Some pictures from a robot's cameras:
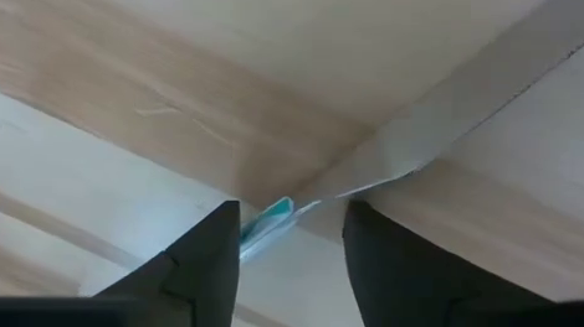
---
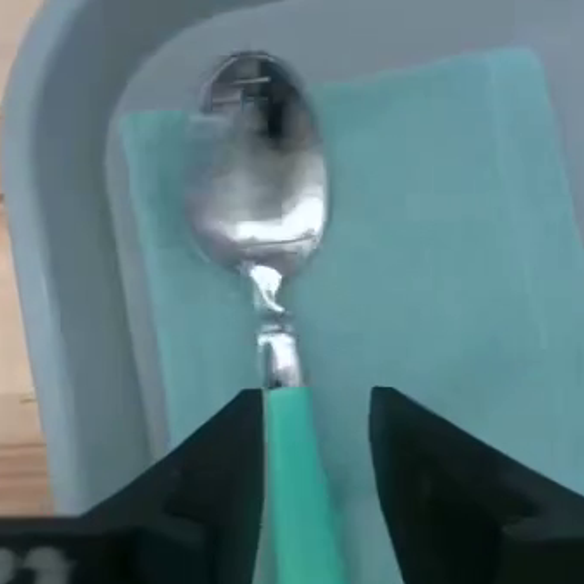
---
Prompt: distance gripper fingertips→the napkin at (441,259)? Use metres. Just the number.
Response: 0.067

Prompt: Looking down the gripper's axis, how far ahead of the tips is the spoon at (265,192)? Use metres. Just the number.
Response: 0.046

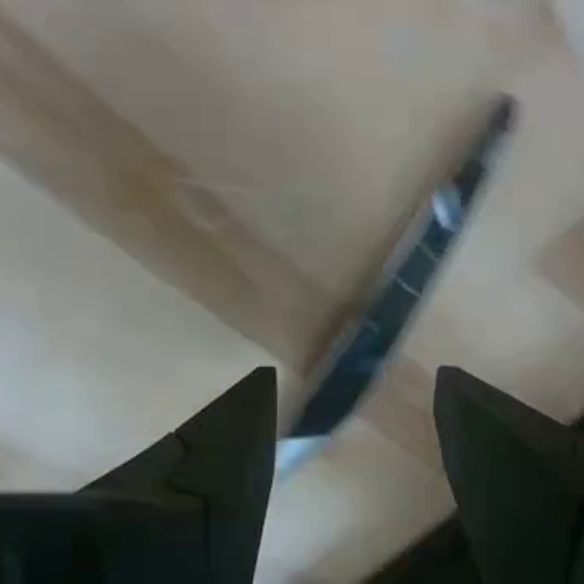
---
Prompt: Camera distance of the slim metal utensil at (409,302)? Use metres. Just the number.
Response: 0.128

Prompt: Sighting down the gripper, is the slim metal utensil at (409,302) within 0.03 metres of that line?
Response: Yes.

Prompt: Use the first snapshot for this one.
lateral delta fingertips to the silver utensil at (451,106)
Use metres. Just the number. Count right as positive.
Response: +0.030

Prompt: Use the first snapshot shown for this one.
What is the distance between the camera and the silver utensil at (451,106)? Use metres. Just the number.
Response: 0.082

